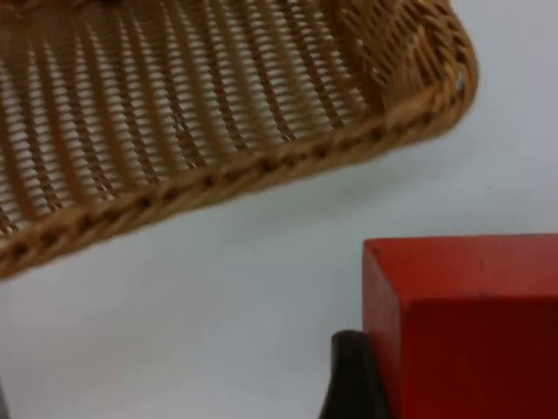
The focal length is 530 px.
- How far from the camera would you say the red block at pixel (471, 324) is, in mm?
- 77 millimeters
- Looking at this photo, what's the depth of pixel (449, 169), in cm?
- 50.9 centimeters
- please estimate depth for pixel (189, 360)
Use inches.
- 17.3 inches
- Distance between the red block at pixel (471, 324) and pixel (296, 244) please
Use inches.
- 15.7 inches
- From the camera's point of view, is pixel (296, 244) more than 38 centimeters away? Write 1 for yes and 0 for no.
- 1
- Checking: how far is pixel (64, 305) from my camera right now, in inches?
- 17.8 inches
